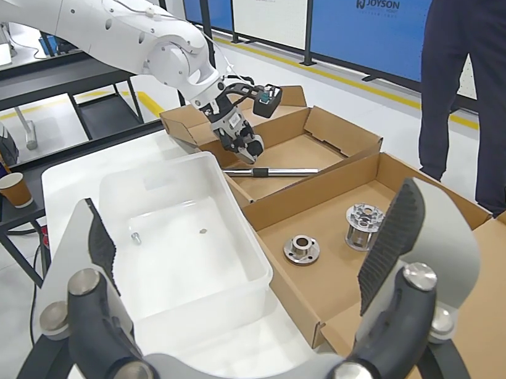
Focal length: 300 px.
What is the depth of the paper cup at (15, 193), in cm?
93.3
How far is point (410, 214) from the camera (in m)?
0.09
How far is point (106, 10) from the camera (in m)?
0.42
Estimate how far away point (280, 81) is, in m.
2.65
